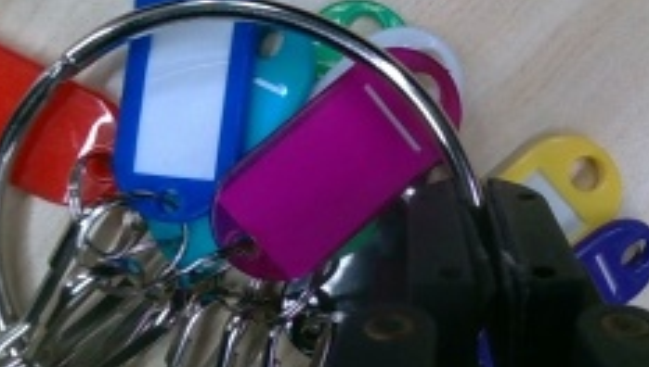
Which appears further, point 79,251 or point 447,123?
point 79,251

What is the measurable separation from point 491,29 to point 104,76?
0.230 feet

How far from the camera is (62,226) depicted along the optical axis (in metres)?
0.12

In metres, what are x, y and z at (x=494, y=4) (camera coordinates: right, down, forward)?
(0.032, -0.034, 0.110)

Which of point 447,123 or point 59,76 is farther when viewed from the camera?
point 59,76

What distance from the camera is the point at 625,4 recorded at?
0.11 metres

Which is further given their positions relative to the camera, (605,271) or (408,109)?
(605,271)

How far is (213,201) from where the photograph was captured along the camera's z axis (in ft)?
0.34

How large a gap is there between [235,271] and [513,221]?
4.2 centimetres

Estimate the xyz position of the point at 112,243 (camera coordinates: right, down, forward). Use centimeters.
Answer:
(-3.6, 1.0, 11.0)

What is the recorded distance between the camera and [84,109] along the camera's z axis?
109 millimetres

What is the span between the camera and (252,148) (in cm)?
10.5

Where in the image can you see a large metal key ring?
(15,134)

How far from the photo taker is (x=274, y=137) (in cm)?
9.0

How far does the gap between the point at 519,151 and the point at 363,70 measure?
46 mm

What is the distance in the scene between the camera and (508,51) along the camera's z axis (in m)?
0.11

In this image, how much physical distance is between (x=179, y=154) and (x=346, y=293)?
0.121ft

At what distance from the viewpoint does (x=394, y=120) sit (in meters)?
0.08
